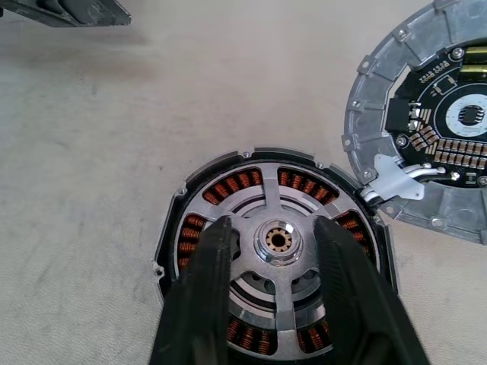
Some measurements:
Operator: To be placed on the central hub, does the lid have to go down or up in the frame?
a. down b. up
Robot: a
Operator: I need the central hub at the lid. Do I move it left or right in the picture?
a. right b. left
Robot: a
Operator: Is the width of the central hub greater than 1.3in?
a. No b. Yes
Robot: a
